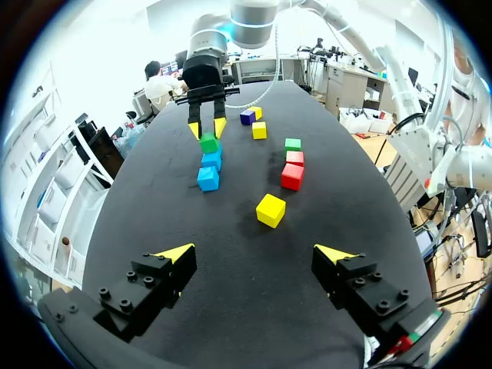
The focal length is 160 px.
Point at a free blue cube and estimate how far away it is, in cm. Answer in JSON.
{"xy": [207, 180], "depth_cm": 26.5}
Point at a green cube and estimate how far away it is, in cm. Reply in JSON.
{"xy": [209, 144], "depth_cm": 28.9}
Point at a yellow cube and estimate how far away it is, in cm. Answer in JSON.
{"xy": [270, 209], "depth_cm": 21.3}
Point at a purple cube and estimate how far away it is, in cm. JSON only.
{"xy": [248, 117], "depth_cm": 39.8}
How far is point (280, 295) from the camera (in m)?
0.165
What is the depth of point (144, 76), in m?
1.923
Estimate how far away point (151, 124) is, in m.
0.554
